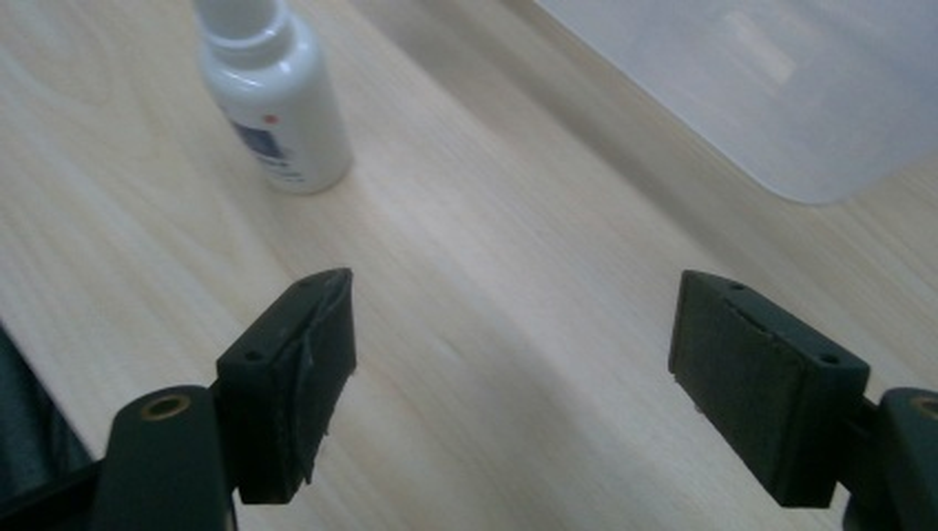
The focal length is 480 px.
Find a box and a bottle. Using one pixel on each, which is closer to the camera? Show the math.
Box: pixel (764, 89), depth ≈ 18.9 cm
Bottle: pixel (268, 94), depth ≈ 11.7 cm
Comparison: 11.7 < 18.9
Closer to the camera: bottle
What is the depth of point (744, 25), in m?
0.199
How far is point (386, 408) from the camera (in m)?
0.142
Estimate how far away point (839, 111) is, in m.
0.188
